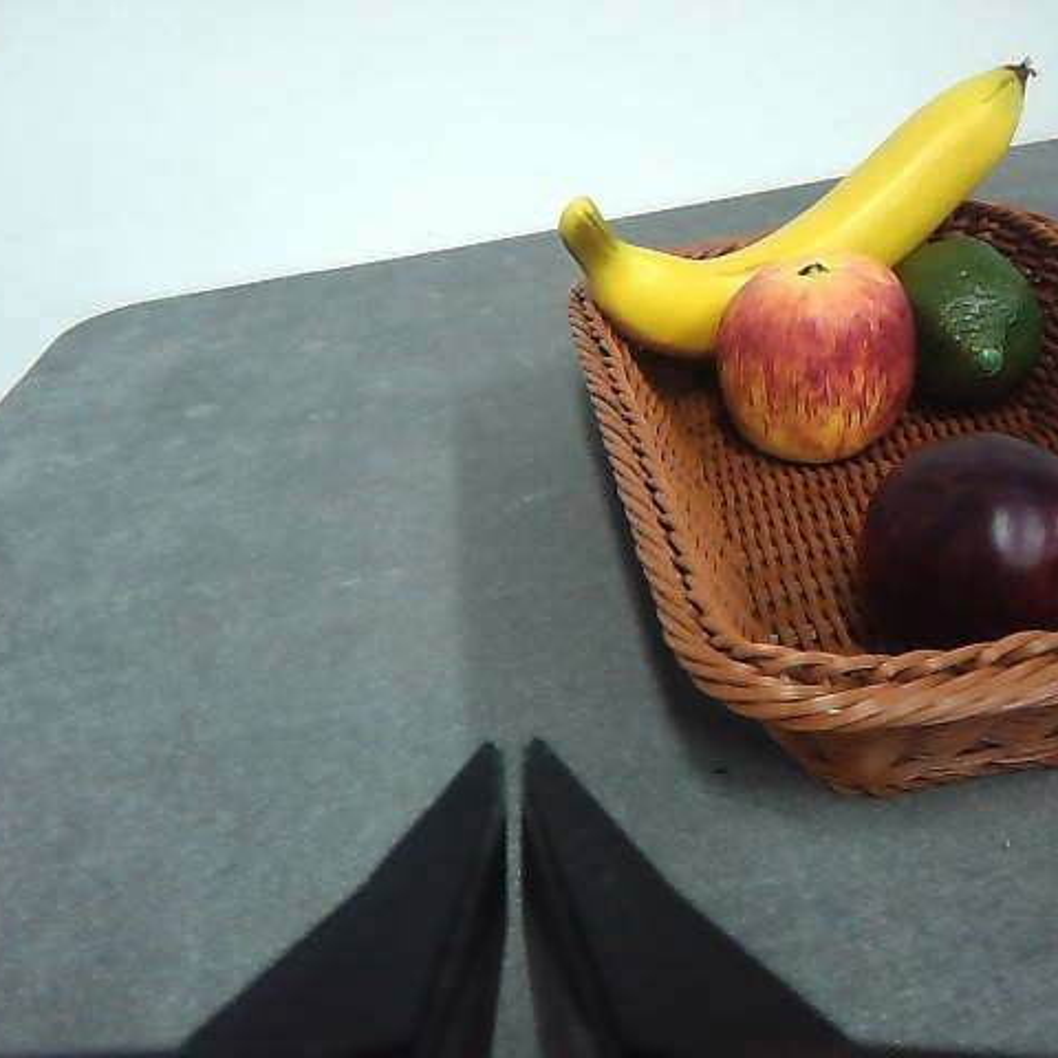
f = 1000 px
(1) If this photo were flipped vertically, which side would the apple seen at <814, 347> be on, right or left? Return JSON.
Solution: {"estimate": "right"}
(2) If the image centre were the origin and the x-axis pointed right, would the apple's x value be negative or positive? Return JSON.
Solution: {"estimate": "positive"}
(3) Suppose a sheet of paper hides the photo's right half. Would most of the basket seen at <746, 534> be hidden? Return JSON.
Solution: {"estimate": "yes"}
